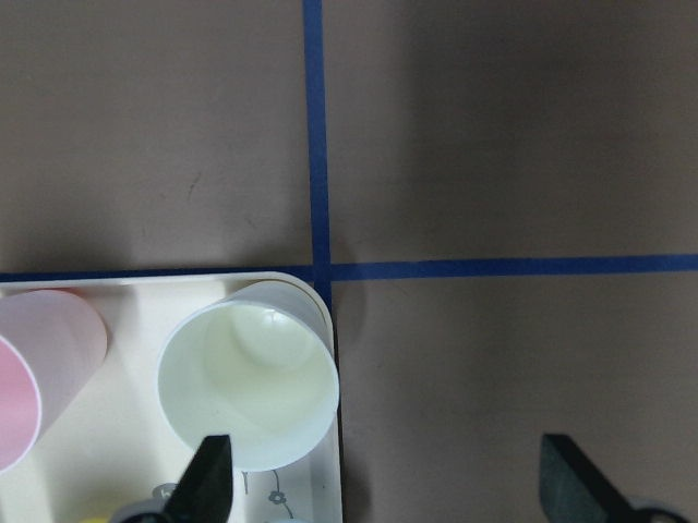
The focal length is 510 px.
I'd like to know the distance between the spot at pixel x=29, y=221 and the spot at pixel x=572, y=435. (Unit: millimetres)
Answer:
Approximately 341 millimeters.
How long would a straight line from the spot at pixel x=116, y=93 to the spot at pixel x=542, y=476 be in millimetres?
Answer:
Approximately 267 millimeters.
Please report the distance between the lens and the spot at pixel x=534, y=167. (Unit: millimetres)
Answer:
Approximately 278 millimeters.
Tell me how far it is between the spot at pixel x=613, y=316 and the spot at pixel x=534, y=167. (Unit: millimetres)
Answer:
Approximately 100 millimeters.
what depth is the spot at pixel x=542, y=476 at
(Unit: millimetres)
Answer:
Approximately 145 millimeters.
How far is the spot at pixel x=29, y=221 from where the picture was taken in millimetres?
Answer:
Approximately 283 millimeters.
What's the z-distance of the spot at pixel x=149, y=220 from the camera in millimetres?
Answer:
Approximately 283 millimeters.
